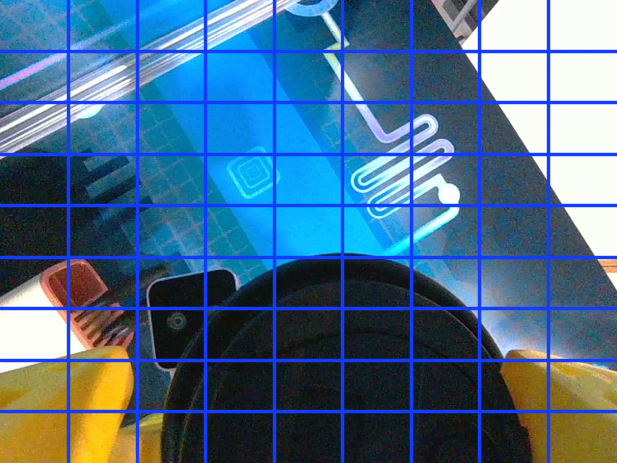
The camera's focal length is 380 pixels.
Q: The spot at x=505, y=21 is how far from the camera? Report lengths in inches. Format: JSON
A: {"value_in": 68.8}
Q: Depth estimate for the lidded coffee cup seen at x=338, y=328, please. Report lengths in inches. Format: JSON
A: {"value_in": 3.2}
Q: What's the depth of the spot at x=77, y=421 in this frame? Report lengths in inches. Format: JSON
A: {"value_in": 2.9}
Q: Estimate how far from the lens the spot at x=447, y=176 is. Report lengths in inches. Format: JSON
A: {"value_in": 26.4}
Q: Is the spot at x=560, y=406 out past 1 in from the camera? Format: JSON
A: {"value": true}
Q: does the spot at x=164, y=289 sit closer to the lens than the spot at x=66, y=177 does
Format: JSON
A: {"value": true}
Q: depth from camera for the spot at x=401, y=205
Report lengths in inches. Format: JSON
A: {"value_in": 26.1}
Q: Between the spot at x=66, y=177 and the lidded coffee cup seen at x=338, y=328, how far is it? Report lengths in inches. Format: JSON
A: {"value_in": 27.4}
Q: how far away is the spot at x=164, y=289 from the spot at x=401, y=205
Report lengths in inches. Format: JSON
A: {"value_in": 21.4}
